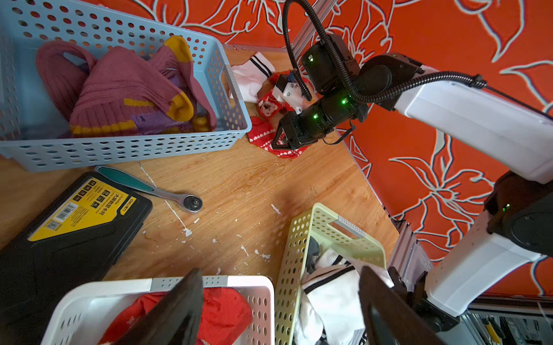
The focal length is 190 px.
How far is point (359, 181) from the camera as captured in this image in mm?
633

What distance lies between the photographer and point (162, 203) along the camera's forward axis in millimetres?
302

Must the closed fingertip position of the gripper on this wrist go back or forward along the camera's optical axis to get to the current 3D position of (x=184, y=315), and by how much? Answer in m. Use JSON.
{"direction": "back", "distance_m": 0.017}

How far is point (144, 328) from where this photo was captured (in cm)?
6.1

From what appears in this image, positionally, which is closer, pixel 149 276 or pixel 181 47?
pixel 149 276

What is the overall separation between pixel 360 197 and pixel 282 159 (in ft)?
0.95

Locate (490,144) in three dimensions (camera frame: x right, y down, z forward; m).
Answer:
(0.262, -0.026, 0.240)

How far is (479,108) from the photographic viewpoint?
0.23m

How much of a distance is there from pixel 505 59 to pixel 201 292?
2.328ft

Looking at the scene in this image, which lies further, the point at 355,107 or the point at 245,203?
the point at 245,203

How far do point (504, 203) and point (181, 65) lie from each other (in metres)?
0.51

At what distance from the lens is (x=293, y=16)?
2.065 feet

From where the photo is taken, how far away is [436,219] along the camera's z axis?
633mm

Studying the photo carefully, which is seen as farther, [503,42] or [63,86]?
[503,42]

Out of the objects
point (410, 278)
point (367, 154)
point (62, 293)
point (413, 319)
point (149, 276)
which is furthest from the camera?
point (367, 154)

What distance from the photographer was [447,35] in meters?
0.49

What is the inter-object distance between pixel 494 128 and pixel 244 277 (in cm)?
34.9

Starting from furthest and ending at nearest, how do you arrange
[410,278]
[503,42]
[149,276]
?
[410,278] → [503,42] → [149,276]

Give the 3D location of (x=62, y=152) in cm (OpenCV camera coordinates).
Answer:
(-24.6, -1.5, 21.9)

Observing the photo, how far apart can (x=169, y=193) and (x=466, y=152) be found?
2.390ft

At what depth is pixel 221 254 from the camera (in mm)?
319

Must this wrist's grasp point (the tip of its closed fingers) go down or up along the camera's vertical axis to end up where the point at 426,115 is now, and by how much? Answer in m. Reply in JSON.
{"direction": "up", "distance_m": 0.115}

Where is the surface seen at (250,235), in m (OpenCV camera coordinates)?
(-0.055, 0.119, 0.360)

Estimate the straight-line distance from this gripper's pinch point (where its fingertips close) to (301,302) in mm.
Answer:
232

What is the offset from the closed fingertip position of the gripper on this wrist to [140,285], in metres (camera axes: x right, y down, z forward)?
(-0.138, 0.059, 0.095)

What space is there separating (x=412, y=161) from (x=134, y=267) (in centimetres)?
73.8

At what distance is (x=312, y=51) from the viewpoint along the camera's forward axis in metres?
0.30
